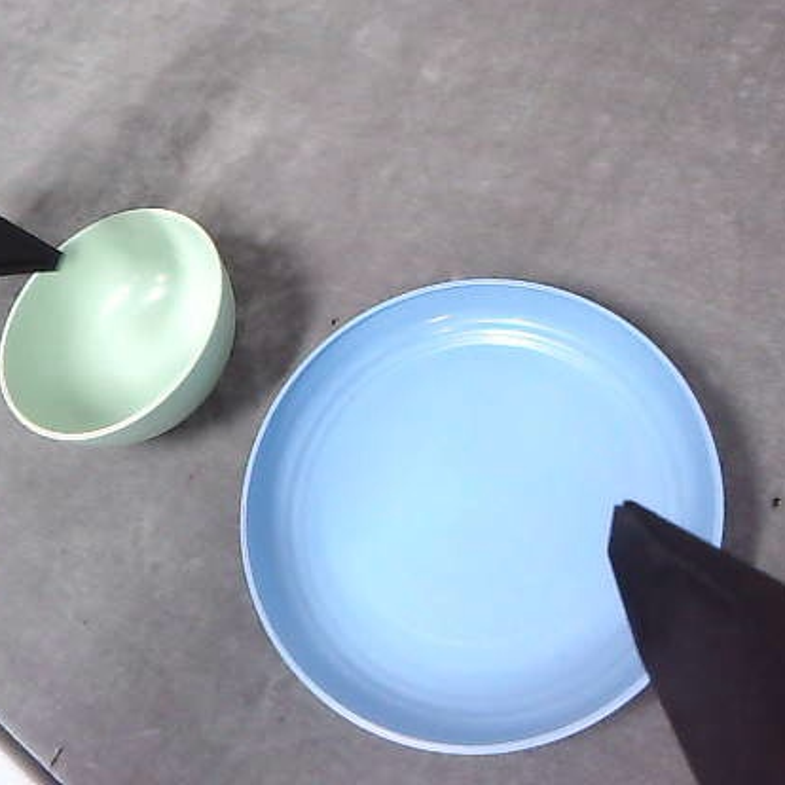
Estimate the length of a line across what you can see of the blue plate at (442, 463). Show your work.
Physical size ≈ 19.7 cm
Opposite edges: (365, 726), (584, 299)
Apparent size = √((584 - 365)² + (726 - 299)²) = 480 px
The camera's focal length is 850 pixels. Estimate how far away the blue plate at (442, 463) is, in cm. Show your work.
Distance from the camera = focal length × physical size / apparent size = 850 × 19.7 / 480 = 34.9 cm
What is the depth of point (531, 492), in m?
0.365
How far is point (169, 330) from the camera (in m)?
0.484
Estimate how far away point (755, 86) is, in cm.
41.9
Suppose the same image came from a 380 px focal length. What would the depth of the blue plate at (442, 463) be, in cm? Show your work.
Distance from the camera = focal length × physical size / apparent size = 380 × 19.7 / 480 = 15.6 cm
